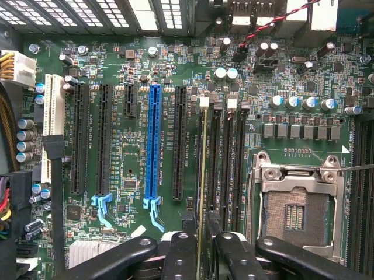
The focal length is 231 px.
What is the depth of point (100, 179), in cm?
18.5
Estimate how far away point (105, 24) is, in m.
0.174
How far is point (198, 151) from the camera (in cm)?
18.8
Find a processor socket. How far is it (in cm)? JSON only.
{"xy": [295, 212], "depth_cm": 18.4}
